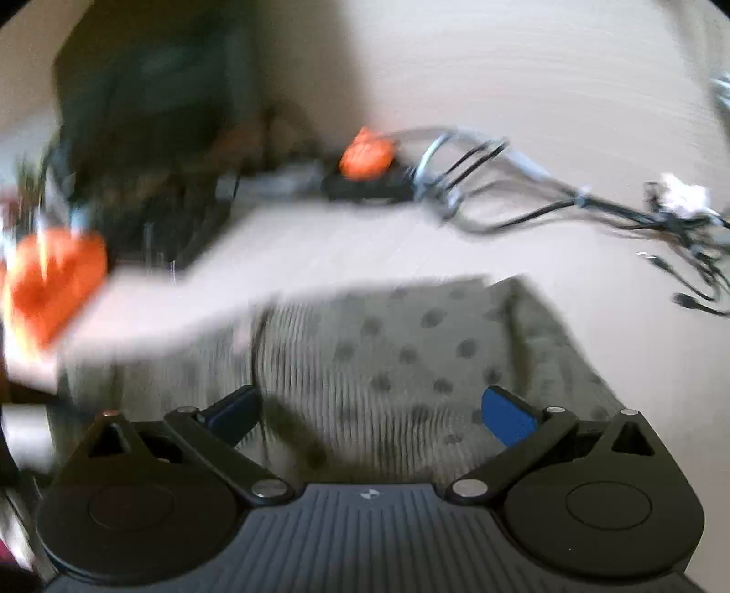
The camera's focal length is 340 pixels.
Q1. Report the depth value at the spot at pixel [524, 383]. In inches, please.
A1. 5.7

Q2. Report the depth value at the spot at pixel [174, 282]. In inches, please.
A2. 13.5

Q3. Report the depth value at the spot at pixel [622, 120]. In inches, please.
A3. 8.7

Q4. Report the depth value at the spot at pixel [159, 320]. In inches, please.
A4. 11.6

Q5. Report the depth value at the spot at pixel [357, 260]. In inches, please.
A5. 11.9

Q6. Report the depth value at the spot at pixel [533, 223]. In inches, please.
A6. 11.7

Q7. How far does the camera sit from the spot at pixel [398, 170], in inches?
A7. 14.2

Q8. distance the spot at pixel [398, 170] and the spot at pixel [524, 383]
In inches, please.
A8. 11.5

